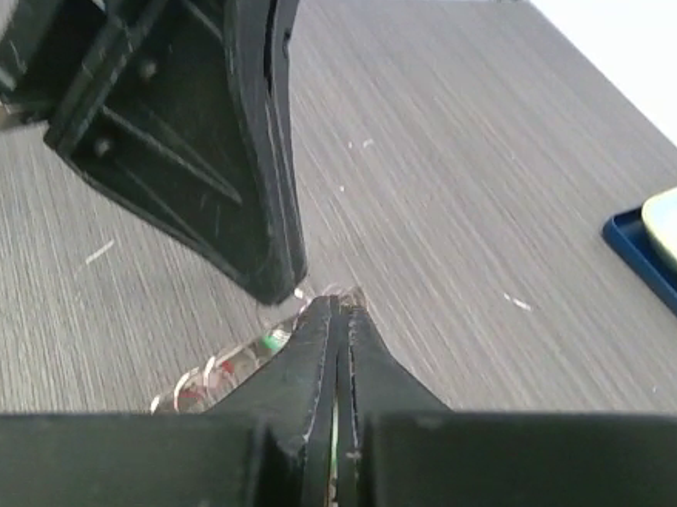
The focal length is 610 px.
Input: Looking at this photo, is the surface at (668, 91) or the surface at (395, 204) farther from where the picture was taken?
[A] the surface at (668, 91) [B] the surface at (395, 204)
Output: A
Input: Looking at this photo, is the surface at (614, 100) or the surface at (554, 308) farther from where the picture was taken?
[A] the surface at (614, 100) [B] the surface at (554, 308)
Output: A
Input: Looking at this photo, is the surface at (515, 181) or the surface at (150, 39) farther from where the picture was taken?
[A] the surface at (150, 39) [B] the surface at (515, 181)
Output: B
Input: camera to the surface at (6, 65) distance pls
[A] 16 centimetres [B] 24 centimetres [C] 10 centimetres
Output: A
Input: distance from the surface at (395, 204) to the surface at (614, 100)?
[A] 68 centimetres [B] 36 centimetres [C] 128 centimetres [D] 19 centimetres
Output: B
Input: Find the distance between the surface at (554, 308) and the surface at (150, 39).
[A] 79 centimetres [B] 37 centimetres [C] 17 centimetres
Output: B
